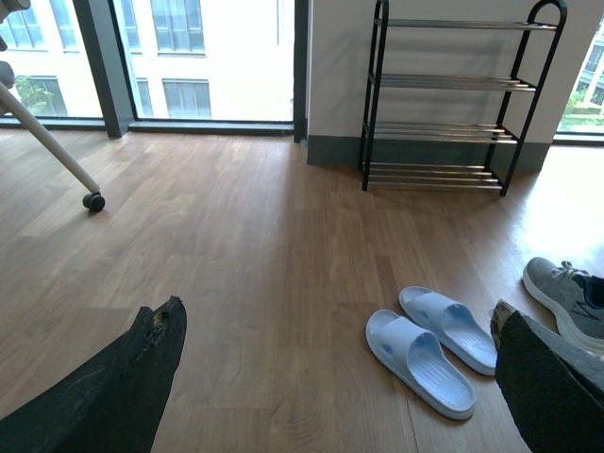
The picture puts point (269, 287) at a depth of 85.6 centimetres.
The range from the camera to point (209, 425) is 59.2 centimetres.
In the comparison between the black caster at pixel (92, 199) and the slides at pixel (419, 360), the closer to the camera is the slides.
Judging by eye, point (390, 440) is 57.0 centimetres from the camera.
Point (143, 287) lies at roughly 85.2 centimetres from the camera.
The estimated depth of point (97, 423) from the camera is 6.3 centimetres.
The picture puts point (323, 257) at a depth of 94.9 centimetres.
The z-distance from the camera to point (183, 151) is 161.6 centimetres.
